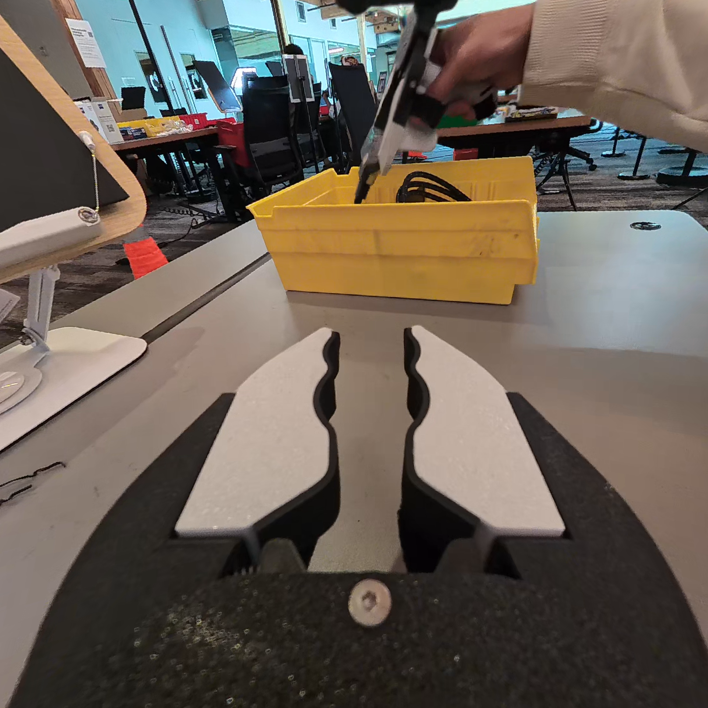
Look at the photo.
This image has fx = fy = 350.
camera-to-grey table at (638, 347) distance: 0.268 m
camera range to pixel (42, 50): 5.244 m
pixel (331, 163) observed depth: 4.594 m
